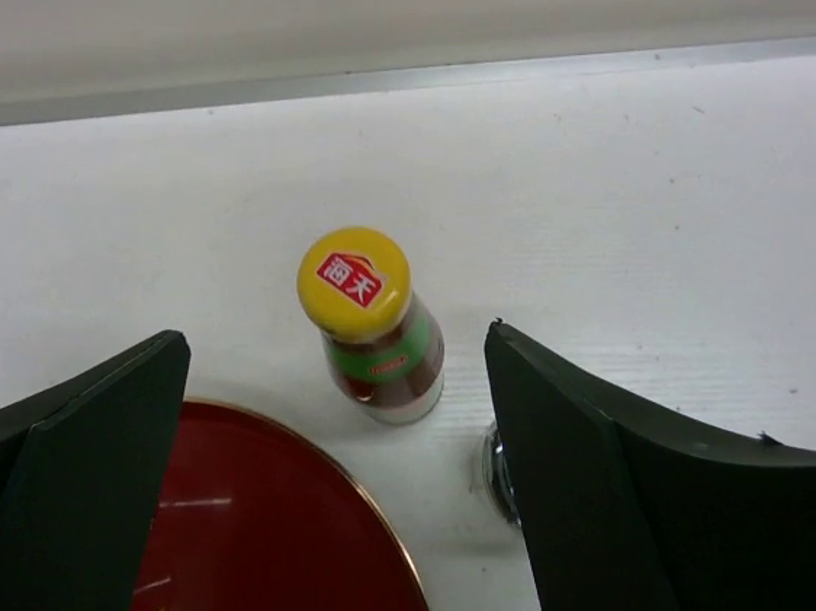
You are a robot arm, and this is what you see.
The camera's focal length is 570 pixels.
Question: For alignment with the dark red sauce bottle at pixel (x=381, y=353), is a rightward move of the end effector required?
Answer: Yes.

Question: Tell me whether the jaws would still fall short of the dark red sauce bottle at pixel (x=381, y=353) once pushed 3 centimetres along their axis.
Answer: No.

